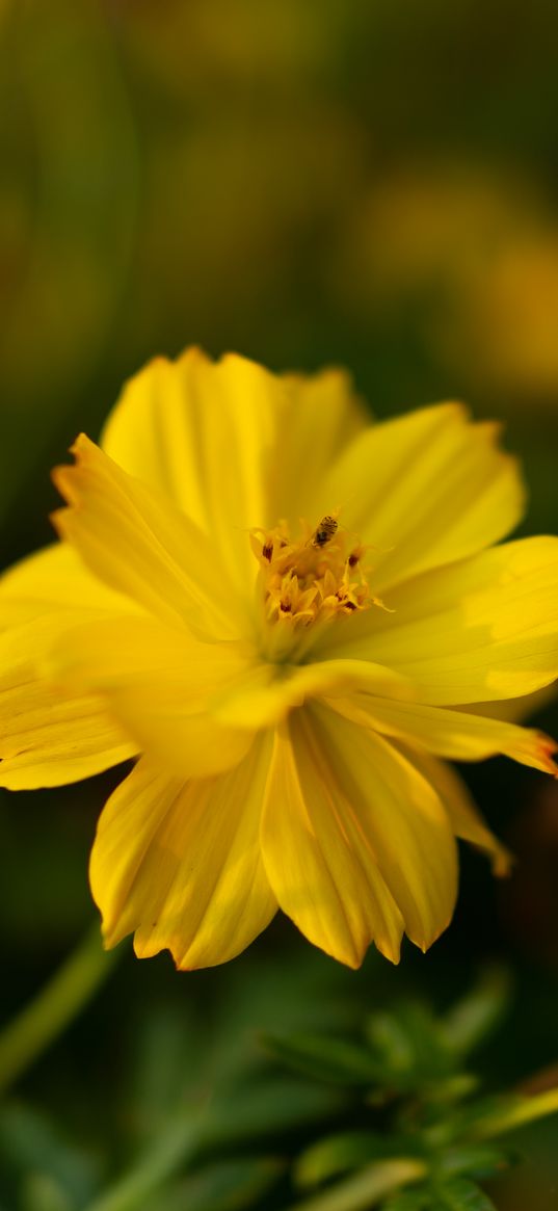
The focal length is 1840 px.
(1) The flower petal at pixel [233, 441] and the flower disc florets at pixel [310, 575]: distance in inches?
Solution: 0.6 inches
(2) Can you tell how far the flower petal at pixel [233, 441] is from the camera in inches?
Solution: 6.5 inches
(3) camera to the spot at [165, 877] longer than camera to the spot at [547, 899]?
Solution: no
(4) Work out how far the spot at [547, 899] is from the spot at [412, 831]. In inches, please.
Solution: 2.3 inches
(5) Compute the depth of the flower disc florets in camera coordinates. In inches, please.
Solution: 6.2 inches
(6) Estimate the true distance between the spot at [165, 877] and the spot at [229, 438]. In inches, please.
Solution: 1.7 inches
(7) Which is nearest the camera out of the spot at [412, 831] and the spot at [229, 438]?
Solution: the spot at [412, 831]
